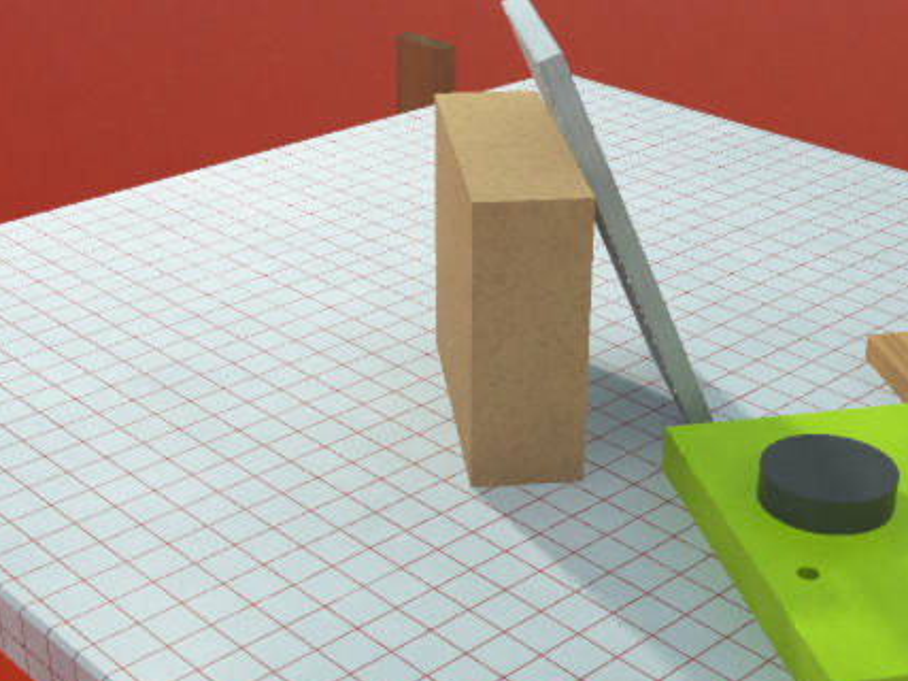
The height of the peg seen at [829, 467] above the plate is 0.013 metres.
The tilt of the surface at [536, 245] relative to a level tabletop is 90 deg.
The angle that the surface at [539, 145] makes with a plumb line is 90 deg.
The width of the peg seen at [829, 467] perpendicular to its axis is 0.048 metres.
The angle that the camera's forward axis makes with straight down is 64 deg.
